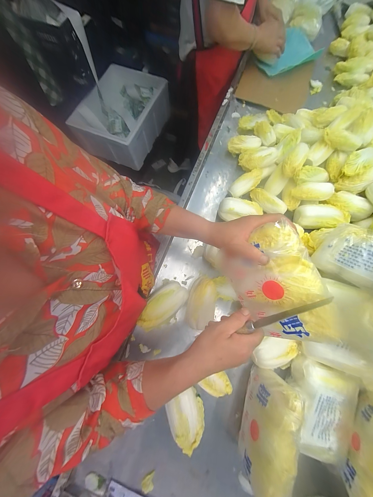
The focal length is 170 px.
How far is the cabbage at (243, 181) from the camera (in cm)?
54.1
